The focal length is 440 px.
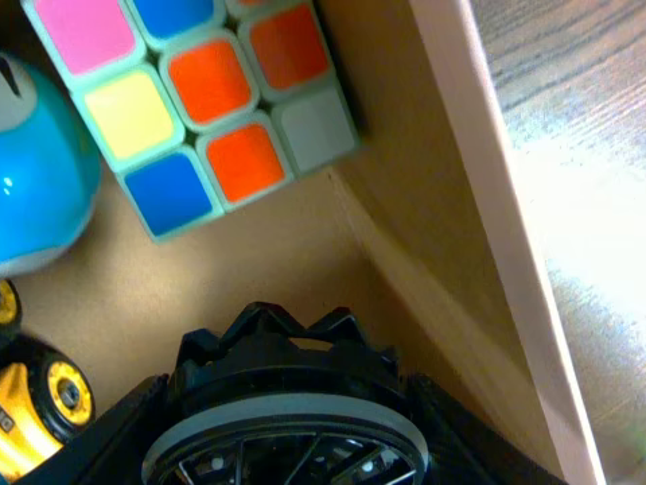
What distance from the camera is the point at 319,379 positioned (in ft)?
0.24

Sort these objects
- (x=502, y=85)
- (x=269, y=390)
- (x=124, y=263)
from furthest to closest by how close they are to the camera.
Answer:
1. (x=502, y=85)
2. (x=124, y=263)
3. (x=269, y=390)

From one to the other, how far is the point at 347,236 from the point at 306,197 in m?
0.02

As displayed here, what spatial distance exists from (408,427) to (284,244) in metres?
0.10

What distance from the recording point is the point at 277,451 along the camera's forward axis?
69 millimetres

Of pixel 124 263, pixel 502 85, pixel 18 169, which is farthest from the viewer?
pixel 502 85

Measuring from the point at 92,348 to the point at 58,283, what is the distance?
28mm

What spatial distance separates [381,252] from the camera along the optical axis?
16.5cm

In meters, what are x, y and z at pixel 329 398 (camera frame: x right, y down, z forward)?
(0.001, 0.025, 0.069)

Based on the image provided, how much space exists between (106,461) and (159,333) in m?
0.11

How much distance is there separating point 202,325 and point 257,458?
10.4cm

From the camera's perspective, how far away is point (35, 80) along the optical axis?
0.321ft

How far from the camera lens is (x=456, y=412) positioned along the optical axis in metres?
0.07

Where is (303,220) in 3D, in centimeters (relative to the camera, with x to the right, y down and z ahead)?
(-0.8, -0.8, 16.7)

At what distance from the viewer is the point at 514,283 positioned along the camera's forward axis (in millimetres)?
83

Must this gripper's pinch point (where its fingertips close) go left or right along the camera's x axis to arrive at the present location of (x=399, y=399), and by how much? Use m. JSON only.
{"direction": "right", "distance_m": 0.021}

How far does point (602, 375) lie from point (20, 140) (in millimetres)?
270

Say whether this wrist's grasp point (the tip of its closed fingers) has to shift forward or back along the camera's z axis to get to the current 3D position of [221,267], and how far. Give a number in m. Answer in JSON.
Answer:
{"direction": "forward", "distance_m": 0.068}

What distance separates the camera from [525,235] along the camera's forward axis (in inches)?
3.08

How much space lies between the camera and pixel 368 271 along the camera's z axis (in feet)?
0.59

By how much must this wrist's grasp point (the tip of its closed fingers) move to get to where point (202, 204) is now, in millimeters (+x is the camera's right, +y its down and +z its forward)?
(-19, -43, 3)

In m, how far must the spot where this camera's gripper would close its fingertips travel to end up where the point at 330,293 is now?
0.09

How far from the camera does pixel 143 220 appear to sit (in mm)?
96

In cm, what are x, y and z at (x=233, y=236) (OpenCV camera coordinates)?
(-3.4, -0.2, 16.2)

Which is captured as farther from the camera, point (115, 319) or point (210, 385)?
point (115, 319)

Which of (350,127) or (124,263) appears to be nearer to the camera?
(350,127)

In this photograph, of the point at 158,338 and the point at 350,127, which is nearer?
the point at 350,127
